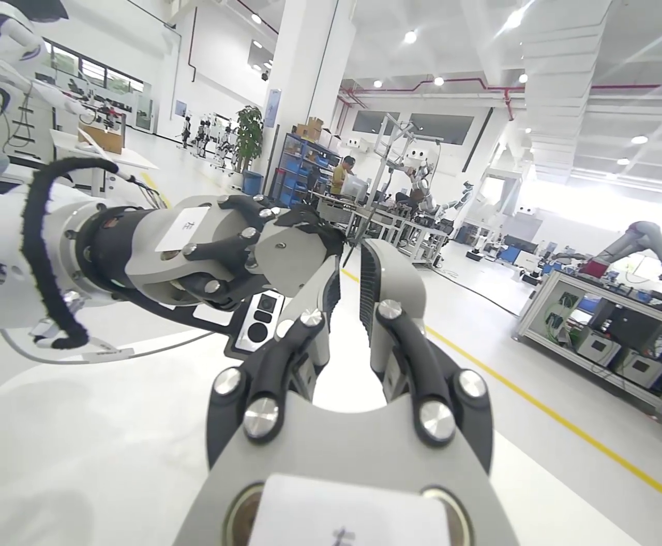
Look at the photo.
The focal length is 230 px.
(1) Which of the two, point x=420, y=184 or point x=181, y=147, is further from the camera? Reply in plain English.
Solution: The more distant is point x=181, y=147.
(2) Work out how far point x=135, y=99 is from the camera's viewpoint. Give it in meters. Roughly is fine. Reply in plain English.
Solution: Looks like 5.7 m.
(3) Compute the norm of the vector from point x=181, y=147 to point x=497, y=134. Give it in meters. Roughly is fine. Reply in plain English.
Solution: Around 8.3 m, point to point.
(4) Along the viewing direction, how far away is point x=341, y=337? Give it in meters. Roughly is fine. Reply in plain English.
Solution: Its depth is about 0.6 m.
(5) Give me the range from the camera to point x=497, y=134. Give it in meters. Roughly is fine. Reply in plain English.
Solution: 5.7 m, roughly.
(6) Depth estimate for point x=498, y=473, please. Give it in meters. Roughly is fine. Reply in plain English.
Solution: The depth is 0.4 m.
